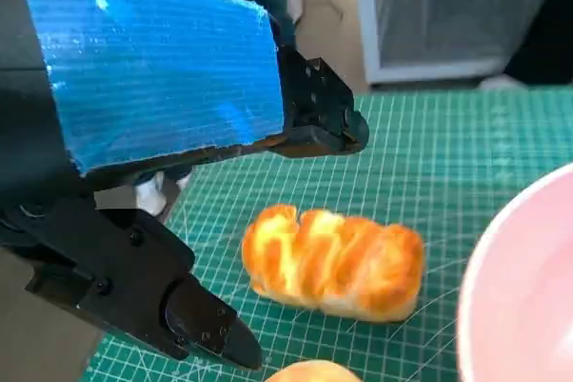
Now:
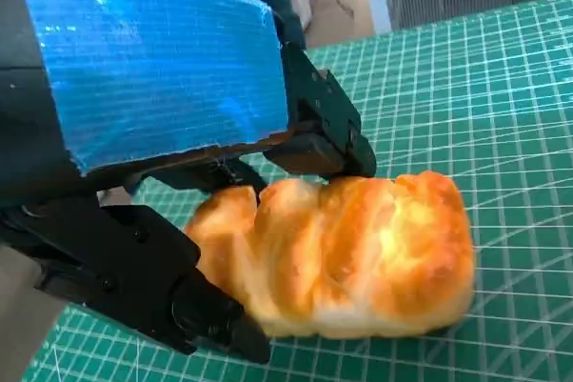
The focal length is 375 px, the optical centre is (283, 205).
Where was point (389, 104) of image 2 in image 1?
[378, 157]
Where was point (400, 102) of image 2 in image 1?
[385, 156]
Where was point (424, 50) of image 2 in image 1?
[407, 115]
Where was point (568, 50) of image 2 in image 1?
[501, 137]
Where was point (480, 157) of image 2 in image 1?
[435, 208]
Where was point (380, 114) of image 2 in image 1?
[371, 164]
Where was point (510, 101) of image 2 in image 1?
[459, 169]
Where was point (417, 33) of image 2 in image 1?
[402, 100]
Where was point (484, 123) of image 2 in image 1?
[440, 183]
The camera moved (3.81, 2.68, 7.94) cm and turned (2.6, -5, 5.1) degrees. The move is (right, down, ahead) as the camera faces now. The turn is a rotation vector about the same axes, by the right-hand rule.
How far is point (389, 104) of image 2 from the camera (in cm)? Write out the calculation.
Same point in image 1: (378, 157)
Lens distortion: small
With the camera's turn undone = (378, 157) rotated by (-2.6, 5, -5.1) degrees = (409, 163)
Shift in y = 163 − 104 = 59 px
Pixels from centre = 163 − 205 = -42 px
Depth = (focal length × move down − pixels from centre × move ahead) ÷ shift = (375 × 2.68 − (-42) × 7.94) ÷ 59 = (1005 − (-333.48)) ÷ 59 = 1338.48 ÷ 59 = 22.7 cm
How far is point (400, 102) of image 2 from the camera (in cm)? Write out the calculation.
Same point in image 1: (385, 156)
Lens distortion: small
With the camera's turn undone = (385, 156) rotated by (-2.6, 5, -5.1) degrees = (416, 162)
Shift in y = 162 − 102 = 60 px
Pixels from centre = 162 − 205 = -43 px
Depth = (focal length × move down − pixels from centre × move ahead) ÷ shift = (375 × 2.68 − (-43) × 7.94) ÷ 60 = (1005 − (-341.42)) ÷ 60 = 1346.42 ÷ 60 = 22.4 cm
